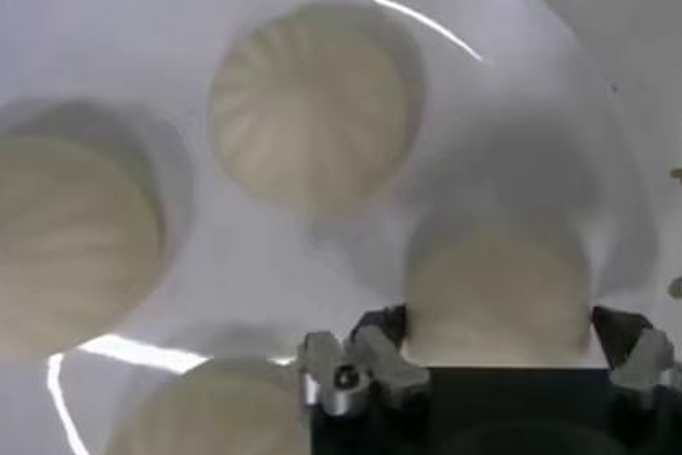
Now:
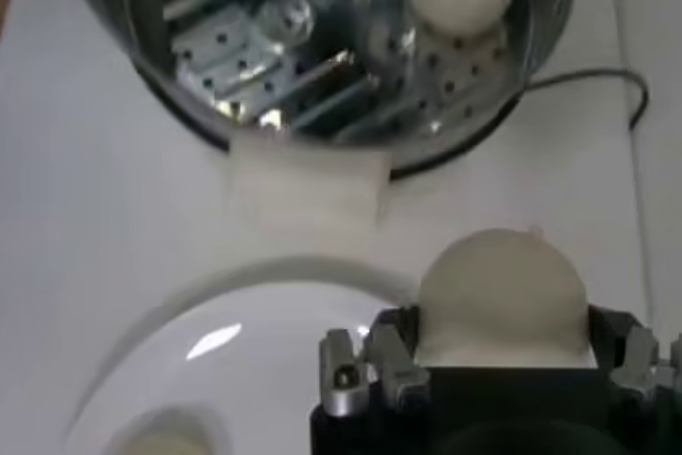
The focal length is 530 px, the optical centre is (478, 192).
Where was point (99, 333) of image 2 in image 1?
out of view
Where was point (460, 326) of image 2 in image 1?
moved
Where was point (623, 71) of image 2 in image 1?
out of view
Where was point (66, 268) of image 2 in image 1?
out of view
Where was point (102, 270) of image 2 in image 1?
out of view
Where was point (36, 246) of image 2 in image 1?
out of view
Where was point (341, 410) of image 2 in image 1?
on the gripper
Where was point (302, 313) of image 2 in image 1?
out of view
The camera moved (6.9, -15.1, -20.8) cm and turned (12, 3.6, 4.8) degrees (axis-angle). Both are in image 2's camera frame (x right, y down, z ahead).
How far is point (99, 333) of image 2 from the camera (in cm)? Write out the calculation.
Match in image 1: out of view, so can't triangulate
Depth by eye ≈ 41.9 cm
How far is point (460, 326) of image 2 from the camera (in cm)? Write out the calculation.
Match in image 1: it moved, so can't triangulate
Depth by eye ≈ 22.6 cm
